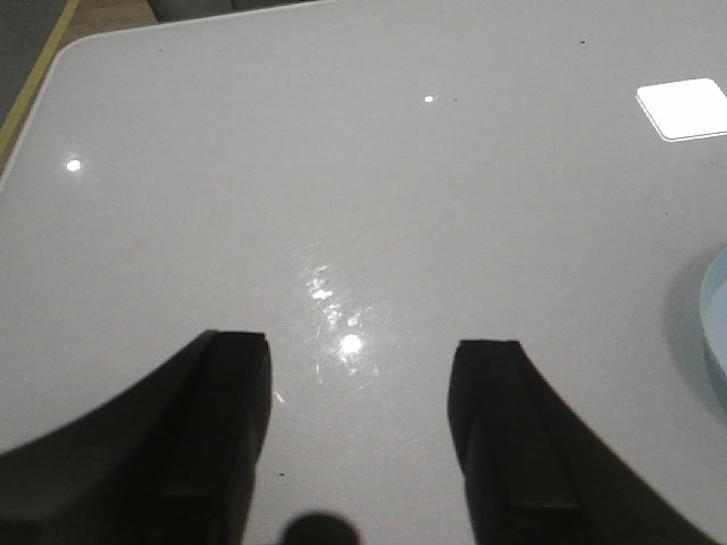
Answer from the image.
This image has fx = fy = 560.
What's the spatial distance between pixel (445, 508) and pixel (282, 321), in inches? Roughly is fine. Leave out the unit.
7
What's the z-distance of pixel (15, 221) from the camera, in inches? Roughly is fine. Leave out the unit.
21
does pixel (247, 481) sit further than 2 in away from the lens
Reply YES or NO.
YES
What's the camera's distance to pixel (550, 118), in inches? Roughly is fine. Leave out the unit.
21
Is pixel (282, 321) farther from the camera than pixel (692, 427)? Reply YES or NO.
YES
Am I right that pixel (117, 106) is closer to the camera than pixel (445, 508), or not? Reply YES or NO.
NO
